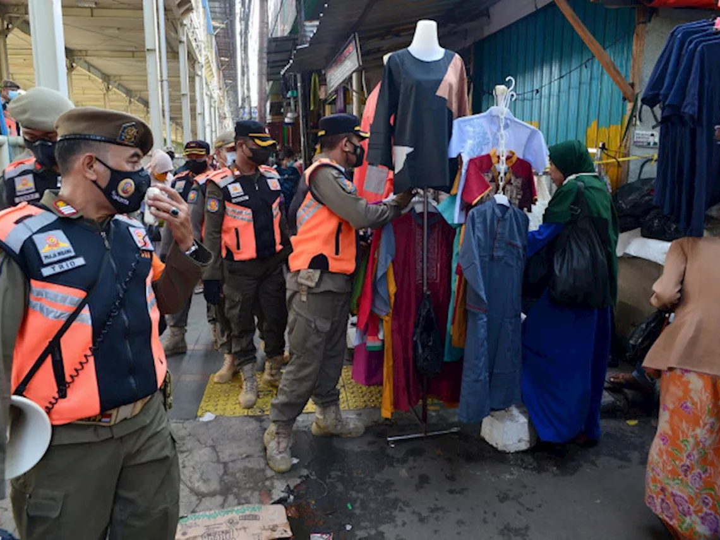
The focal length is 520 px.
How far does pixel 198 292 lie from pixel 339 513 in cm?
572

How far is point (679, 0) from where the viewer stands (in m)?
4.41

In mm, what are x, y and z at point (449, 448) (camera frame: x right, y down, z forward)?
(641, 1284, 3769)

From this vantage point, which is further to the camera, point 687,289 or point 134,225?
point 687,289

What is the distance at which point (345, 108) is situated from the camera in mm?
8078

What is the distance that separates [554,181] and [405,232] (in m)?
1.16

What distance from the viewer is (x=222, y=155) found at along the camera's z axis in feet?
23.2

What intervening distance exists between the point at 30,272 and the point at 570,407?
329 centimetres

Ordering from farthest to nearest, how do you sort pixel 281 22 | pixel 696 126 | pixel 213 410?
1. pixel 281 22
2. pixel 213 410
3. pixel 696 126

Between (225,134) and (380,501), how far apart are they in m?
5.29

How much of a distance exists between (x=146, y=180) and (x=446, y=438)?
293 centimetres

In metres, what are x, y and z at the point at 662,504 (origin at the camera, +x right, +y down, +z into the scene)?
(1.58, 1.22, 2.73)

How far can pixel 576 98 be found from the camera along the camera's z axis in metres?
5.91

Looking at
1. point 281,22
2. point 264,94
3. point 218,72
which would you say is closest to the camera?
point 281,22

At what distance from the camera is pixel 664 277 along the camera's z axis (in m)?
2.80

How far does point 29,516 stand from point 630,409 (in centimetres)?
423

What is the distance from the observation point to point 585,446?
12.5 feet

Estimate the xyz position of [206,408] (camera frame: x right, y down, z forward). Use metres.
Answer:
(-1.28, 1.16, 4.37)

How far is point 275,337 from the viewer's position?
4783mm

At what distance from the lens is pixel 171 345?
18.5ft

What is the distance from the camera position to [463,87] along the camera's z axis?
351 cm

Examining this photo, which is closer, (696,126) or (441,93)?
(696,126)

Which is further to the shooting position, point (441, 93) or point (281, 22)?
point (281, 22)
